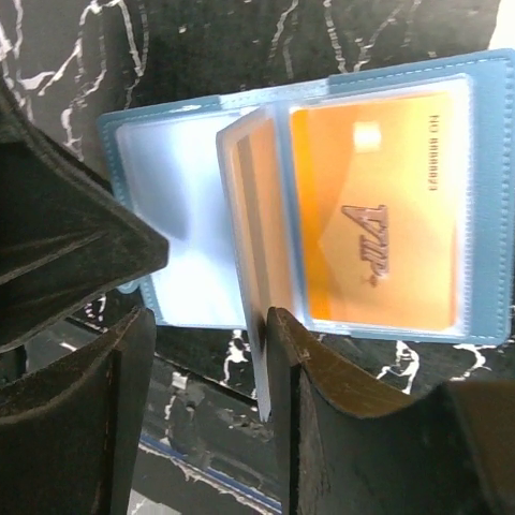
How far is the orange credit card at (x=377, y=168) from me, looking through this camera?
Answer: 15.9 cm
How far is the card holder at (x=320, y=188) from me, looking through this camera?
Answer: 17.0 cm
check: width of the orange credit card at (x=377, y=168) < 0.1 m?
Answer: Yes
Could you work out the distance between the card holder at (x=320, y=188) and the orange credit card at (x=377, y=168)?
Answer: 2.1 cm
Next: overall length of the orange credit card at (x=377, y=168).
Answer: 8.5 cm
